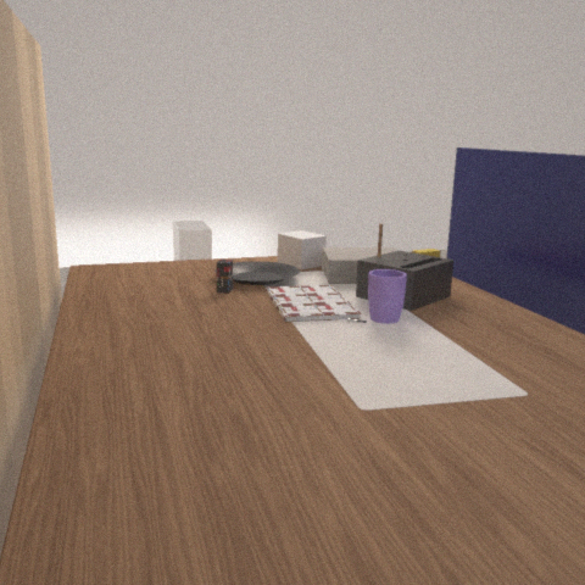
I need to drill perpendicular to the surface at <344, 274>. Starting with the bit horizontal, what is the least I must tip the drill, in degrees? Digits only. 0
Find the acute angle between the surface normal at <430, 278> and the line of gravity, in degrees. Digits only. 90
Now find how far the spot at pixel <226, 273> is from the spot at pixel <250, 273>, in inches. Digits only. 6
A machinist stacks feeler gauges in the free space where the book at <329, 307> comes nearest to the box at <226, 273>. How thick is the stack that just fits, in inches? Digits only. 3
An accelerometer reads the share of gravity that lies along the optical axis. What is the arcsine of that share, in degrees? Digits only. 15
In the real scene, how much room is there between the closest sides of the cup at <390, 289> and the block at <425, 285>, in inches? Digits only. 2
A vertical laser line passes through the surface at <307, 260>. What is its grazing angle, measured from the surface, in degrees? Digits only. 0
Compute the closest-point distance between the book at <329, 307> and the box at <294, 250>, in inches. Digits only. 7
